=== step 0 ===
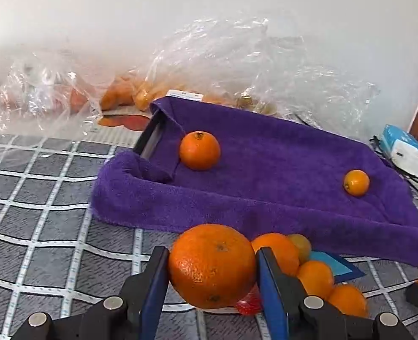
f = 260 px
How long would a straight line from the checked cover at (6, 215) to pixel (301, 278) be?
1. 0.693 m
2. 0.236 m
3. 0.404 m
2
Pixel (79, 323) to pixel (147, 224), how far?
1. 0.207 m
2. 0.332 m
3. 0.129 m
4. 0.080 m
3
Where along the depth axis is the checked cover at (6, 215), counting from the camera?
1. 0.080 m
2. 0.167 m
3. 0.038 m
2
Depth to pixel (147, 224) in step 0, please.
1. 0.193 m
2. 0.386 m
1
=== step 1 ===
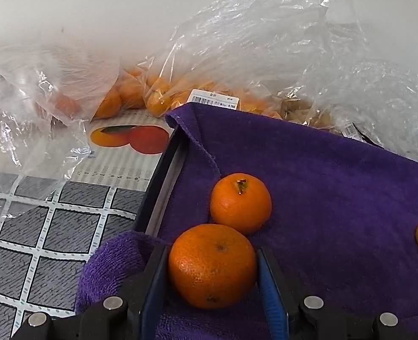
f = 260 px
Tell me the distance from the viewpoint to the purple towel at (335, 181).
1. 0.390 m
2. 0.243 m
2
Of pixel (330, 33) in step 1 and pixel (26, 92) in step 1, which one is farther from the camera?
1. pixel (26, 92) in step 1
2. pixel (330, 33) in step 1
2
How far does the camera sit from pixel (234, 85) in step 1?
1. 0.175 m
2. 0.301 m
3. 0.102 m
2
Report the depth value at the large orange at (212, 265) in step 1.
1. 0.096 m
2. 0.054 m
1
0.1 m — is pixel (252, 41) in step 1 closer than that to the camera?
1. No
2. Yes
1
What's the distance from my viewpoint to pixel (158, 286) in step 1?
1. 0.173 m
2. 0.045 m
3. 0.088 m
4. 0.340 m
3
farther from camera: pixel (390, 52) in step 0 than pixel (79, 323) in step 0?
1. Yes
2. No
1
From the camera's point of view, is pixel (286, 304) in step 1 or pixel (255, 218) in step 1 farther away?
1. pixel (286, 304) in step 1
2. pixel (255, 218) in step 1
2
